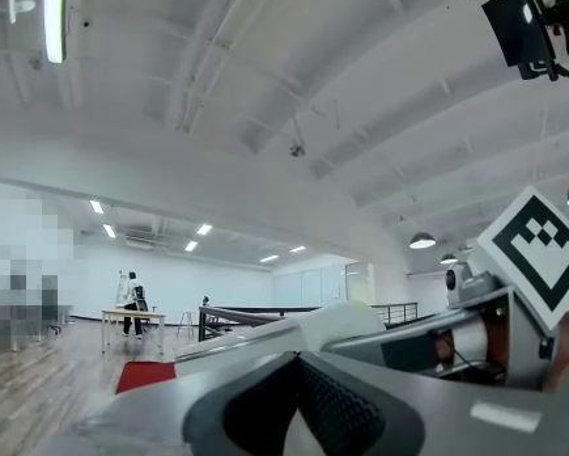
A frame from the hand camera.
How far back from the lens is the spot at x=126, y=218? Reply in plain English.
Along the camera's viewing axis, the spot at x=126, y=218 is 15.0 feet out.
In this picture, how far from the camera is the spot at x=199, y=93? Reply in plain English.
The range from the camera to the spot at x=199, y=93 is 5.7 feet.
What distance is the spot at x=160, y=286 from the camera at? Reply in plain English.
In this image, the depth of the spot at x=160, y=286 is roughly 16.4 feet.
Can you tell me which is farther away, the spot at x=216, y=160 or the spot at x=137, y=169? Reply in plain English.
Checking the spot at x=216, y=160 against the spot at x=137, y=169, the farther from the camera turns out to be the spot at x=216, y=160.
How far away from the viewer does the spot at x=202, y=115 sit? Reply in plain English.
The image puts the spot at x=202, y=115 at a depth of 8.1 feet.
please estimate depth for the spot at x=438, y=304
Reply in plain English.
The distance between the lens and the spot at x=438, y=304 is 15.3 feet.
What's the spatial distance between the spot at x=199, y=93 and the spot at x=438, y=304? Reply in plain English.
The vector from the spot at x=199, y=93 to the spot at x=438, y=304 has a length of 23.5 feet.
